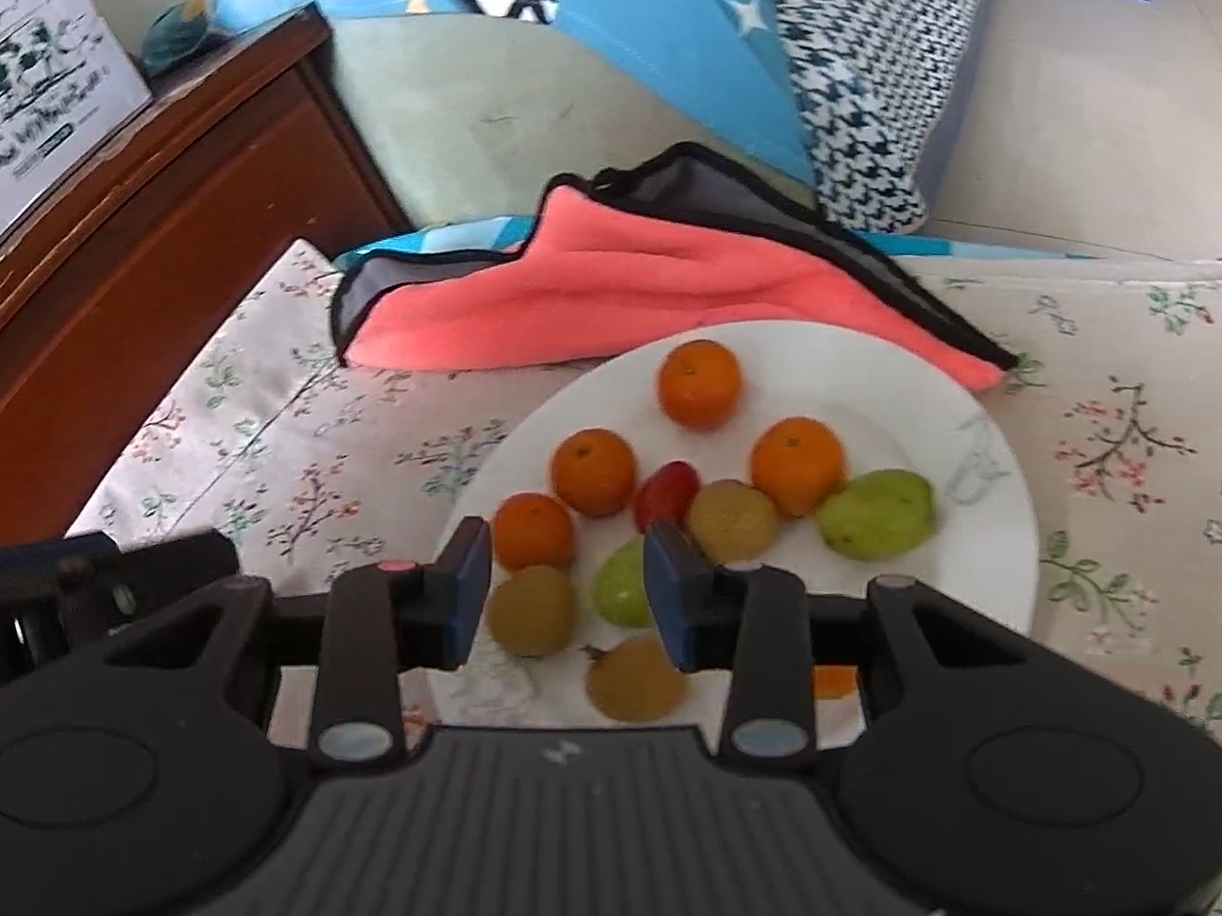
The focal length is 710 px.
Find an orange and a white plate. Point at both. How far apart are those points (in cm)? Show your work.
Orange: at (798, 466), depth: about 21.4 cm
White plate: at (892, 410), depth: about 23.1 cm
Gap across the image: about 4.6 cm
Depth gap = 23.1 - 21.4 = 1.7 cm
Straight-line distance = sqrt(gap across the image^2 + depth gap^2) = sqrt(4.6^2 + 1.7^2) = 4.9 cm
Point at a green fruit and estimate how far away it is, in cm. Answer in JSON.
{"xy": [882, 517], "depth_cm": 19.0}
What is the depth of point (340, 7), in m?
0.412
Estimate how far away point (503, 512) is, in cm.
24.3
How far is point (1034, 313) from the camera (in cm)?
24.5
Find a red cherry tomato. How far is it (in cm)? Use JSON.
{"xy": [667, 495], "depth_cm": 23.3}
